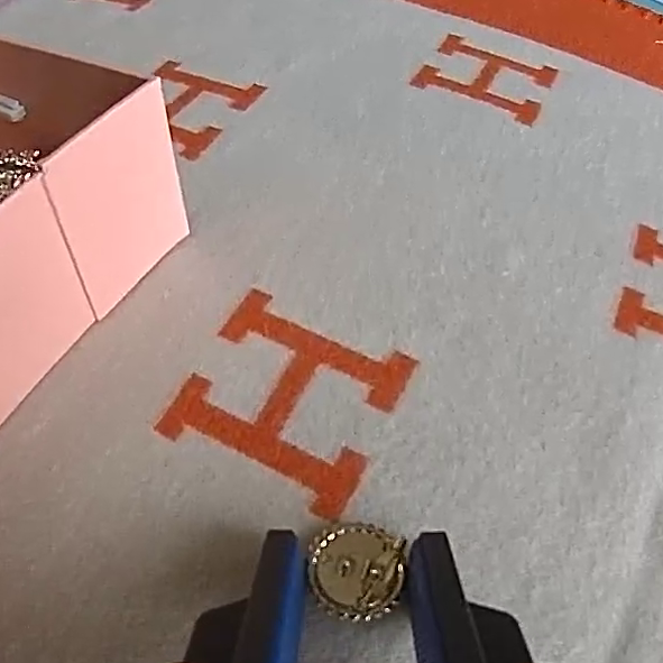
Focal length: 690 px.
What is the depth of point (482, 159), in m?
0.198
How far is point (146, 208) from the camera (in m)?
0.155
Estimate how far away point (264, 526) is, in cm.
13.3
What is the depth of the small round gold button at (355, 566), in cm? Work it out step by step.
Actual size ≈ 1.9 cm
Edge pixels: (350, 620), (360, 523)
Apparent size = √((360 - 350)² + (620 - 523)²) = 98 px
Distance from the camera = focal length · actual size / apparent size = 690 · 1.9 / 98 = 13.4 cm
